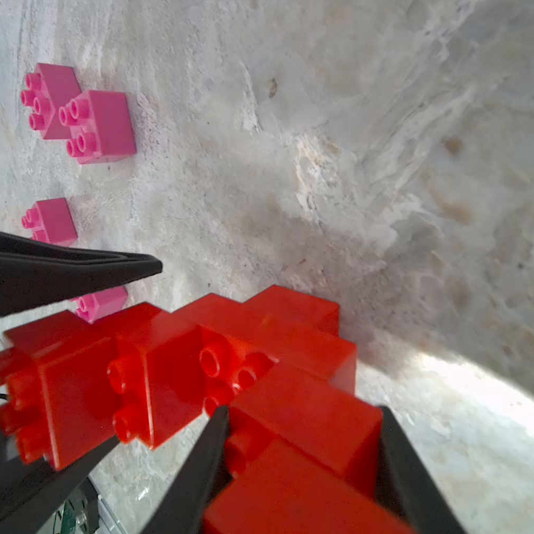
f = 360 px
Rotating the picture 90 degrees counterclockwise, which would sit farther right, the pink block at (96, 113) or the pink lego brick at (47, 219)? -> The pink lego brick
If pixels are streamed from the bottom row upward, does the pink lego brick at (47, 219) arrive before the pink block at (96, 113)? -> Yes
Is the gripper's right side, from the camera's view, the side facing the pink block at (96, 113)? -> No
